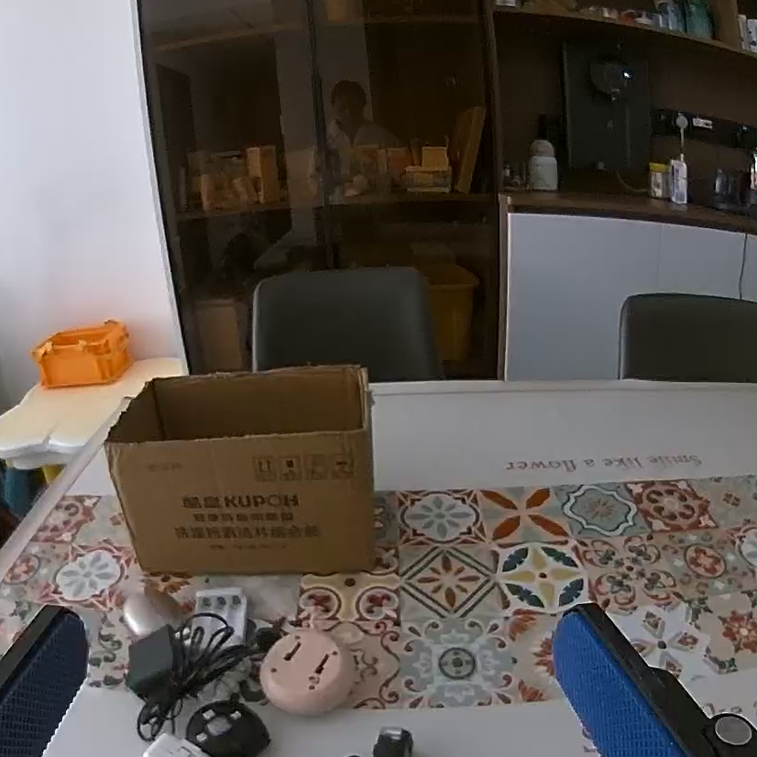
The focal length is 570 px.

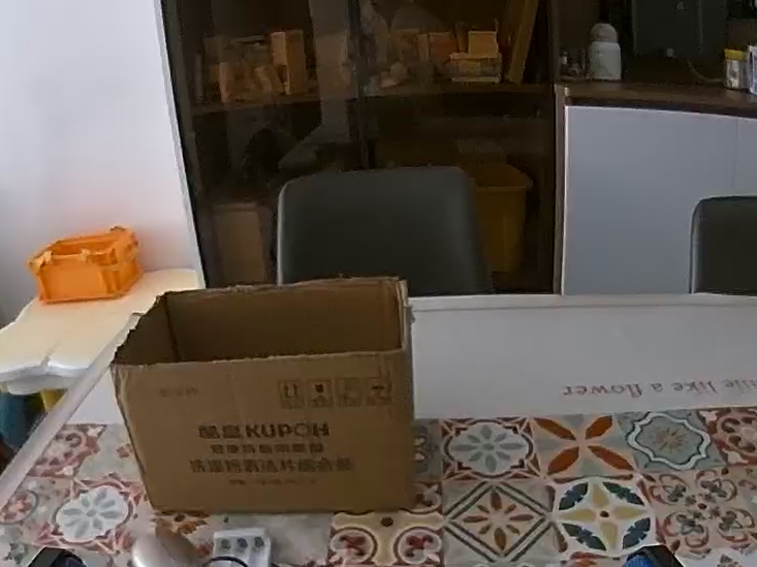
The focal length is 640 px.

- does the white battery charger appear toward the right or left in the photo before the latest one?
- left
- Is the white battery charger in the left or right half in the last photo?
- left
